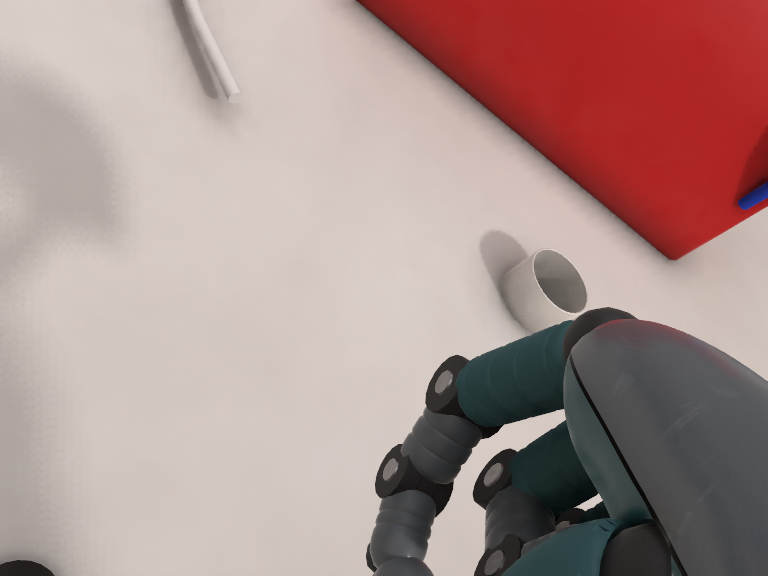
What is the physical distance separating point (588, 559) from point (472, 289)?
0.436 m

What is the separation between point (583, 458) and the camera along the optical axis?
117 millimetres

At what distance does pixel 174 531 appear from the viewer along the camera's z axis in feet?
1.074

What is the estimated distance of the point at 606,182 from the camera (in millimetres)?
671

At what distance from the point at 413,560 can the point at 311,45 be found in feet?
1.543

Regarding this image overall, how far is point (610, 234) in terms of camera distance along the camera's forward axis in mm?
676

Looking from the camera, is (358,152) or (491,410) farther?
(358,152)

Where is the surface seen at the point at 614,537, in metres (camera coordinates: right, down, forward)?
(0.031, 0.034, 0.098)

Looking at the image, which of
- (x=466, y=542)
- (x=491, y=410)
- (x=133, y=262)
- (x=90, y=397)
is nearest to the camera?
(x=491, y=410)

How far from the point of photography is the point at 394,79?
598 mm

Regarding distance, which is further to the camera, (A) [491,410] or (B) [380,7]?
(B) [380,7]

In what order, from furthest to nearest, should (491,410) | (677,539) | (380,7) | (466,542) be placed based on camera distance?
(380,7), (466,542), (491,410), (677,539)

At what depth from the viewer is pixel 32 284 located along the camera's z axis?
1.132 feet

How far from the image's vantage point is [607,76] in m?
0.601

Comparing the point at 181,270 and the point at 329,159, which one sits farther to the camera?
the point at 329,159

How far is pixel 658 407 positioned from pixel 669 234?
0.636 metres

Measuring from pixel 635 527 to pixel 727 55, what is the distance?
22.15 inches

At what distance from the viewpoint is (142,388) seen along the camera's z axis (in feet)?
1.151

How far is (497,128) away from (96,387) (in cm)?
43.9

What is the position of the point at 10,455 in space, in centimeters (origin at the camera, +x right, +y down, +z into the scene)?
(-15.8, 7.1, 30.5)

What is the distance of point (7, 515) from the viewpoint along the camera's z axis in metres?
0.294

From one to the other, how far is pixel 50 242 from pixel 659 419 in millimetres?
333

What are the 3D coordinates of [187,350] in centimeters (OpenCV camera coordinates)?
(-10.2, 3.3, 37.4)
